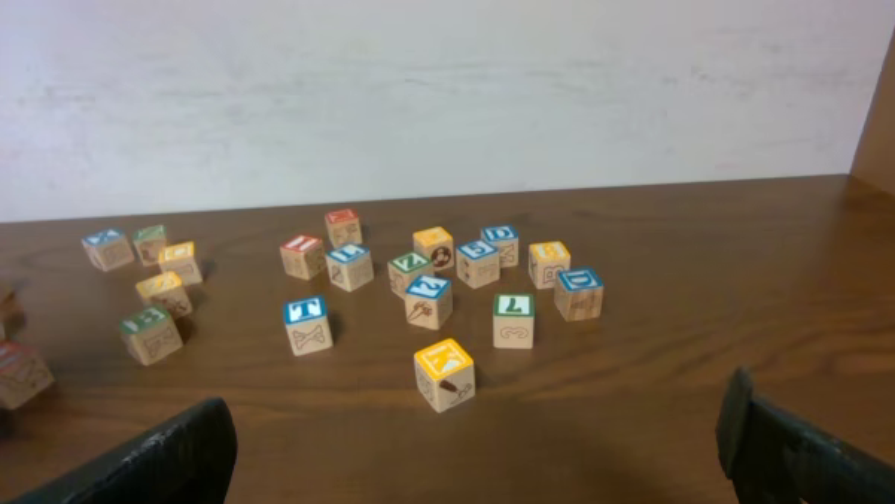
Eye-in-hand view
- fingertips → the plain-faced block located at [428, 295]: 284 millimetres
- required lateral move for the cube located at [514, 306]: right
- the cube located at [514, 306] z-depth: 359 millimetres
